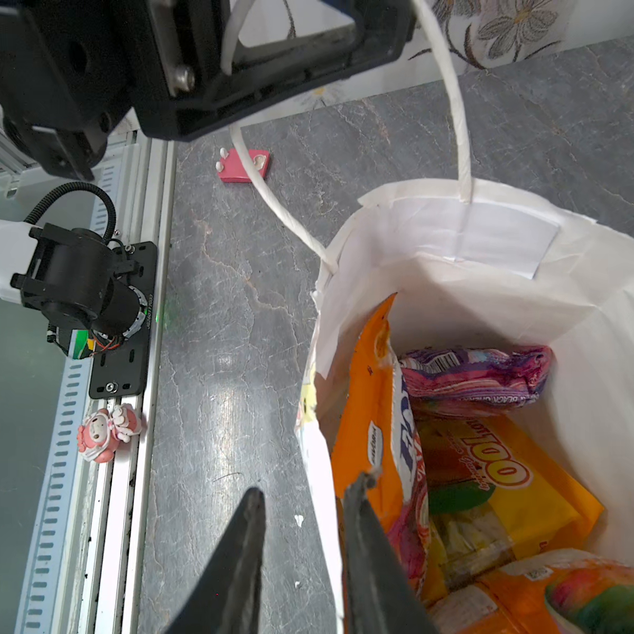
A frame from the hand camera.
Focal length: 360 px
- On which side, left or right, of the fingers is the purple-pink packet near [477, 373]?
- Right
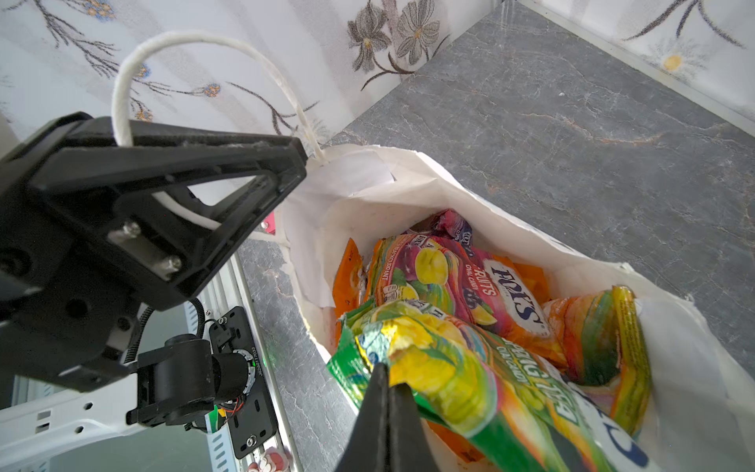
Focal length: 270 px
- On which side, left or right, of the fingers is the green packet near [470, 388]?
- Right
